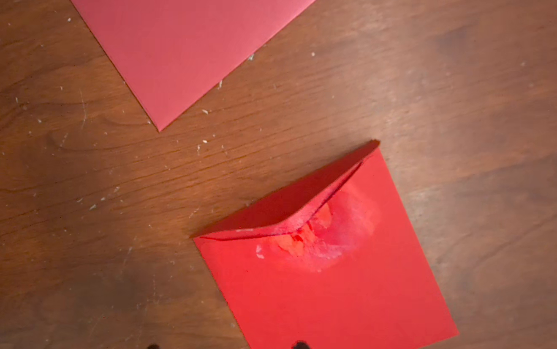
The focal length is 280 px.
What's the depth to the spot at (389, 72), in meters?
0.163 m.
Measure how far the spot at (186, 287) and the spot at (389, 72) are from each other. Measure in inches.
6.4 in.
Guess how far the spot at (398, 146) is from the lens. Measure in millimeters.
167 mm.
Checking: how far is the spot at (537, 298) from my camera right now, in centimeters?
18.1 cm.
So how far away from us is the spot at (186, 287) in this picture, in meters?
0.167 m.
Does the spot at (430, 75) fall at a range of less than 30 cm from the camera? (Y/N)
Y.
